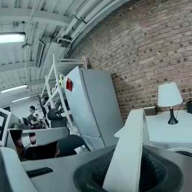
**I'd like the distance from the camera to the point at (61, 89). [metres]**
1.499 metres, roughly.

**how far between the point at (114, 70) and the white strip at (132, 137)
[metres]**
My estimate is 1.352 metres.

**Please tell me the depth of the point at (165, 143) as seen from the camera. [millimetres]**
379 millimetres or so.

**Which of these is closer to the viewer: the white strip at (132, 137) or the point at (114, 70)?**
Pretty sure it's the white strip at (132, 137).

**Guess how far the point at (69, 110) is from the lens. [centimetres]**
Estimated at 174.6 centimetres.

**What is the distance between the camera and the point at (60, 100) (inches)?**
The camera is 96.2 inches from the point at (60, 100).

